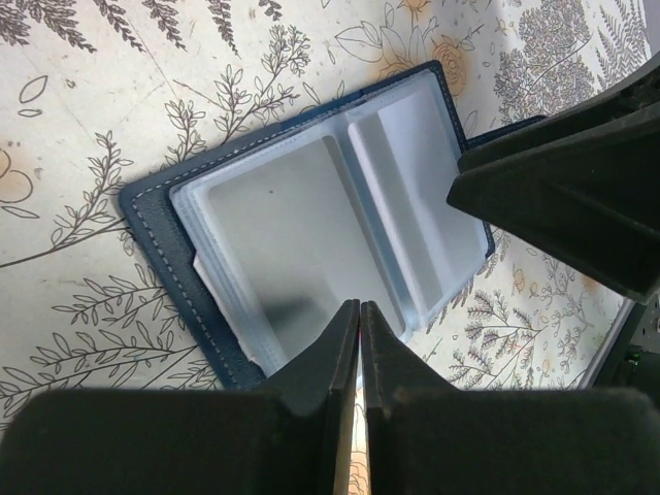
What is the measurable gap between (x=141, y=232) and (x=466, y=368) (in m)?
0.172

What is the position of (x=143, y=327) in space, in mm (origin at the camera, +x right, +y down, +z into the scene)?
(-54, 23, 133)

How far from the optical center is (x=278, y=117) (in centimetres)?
16.1

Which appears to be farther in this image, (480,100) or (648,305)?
(648,305)

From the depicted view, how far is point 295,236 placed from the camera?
0.529ft

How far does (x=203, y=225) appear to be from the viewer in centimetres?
14.1

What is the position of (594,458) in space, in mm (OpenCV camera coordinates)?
(18, 15, 29)

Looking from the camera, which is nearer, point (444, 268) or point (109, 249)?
point (109, 249)

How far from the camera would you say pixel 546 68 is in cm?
28.1

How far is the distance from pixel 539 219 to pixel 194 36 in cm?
13.5

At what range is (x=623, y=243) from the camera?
15.3 cm

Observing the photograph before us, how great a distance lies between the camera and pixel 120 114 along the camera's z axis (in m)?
0.130

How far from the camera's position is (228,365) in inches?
5.75

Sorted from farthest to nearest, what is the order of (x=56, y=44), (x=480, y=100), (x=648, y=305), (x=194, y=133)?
(x=648, y=305)
(x=480, y=100)
(x=194, y=133)
(x=56, y=44)

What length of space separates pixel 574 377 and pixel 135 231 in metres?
0.308

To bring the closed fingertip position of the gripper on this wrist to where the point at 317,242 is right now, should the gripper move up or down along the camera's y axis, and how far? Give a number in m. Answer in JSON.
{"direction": "up", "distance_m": 0.022}

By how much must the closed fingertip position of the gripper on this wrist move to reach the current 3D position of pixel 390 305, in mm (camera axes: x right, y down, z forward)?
(16, 5, 40)

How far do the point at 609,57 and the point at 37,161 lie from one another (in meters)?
0.407

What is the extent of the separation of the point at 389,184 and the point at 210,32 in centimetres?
8.6

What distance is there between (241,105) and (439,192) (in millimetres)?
99

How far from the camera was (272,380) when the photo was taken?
0.082m

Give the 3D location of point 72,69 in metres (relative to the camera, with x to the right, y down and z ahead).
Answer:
(-0.068, -0.047, 0.123)

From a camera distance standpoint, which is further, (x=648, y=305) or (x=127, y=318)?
(x=648, y=305)

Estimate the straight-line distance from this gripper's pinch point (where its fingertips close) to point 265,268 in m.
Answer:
0.035

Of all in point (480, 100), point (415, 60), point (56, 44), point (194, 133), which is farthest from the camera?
point (480, 100)

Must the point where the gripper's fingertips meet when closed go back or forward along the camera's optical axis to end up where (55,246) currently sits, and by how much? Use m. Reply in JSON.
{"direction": "back", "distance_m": 0.028}

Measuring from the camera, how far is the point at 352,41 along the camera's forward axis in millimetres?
181
